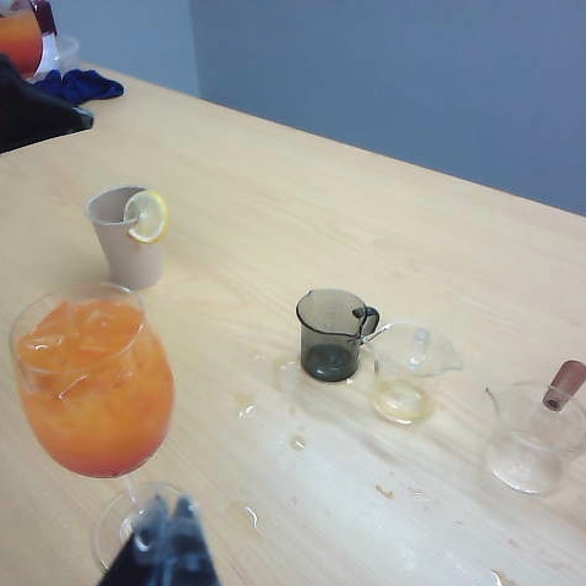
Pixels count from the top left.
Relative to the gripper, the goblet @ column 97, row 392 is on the left.
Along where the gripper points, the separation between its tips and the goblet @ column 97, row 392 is 5 inches.
